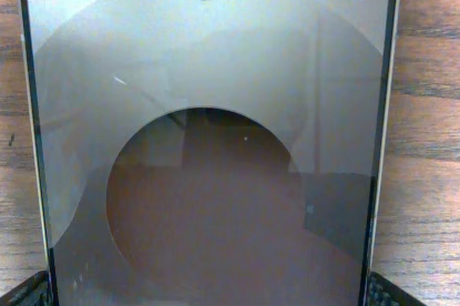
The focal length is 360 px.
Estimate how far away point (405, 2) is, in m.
0.080
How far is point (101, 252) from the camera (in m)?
0.089
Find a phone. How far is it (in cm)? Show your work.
Location: (210, 69)
Edges: (37, 166), (380, 164)
Apparent span = sqrt((380 - 37)^2 + (166 - 164)^2) = 343 px
Physical span: about 8.1 cm
Depth = focal length * physical span / apparent span = 360 * 8.1 / 343 = 8.5 cm
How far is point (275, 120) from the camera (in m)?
0.082
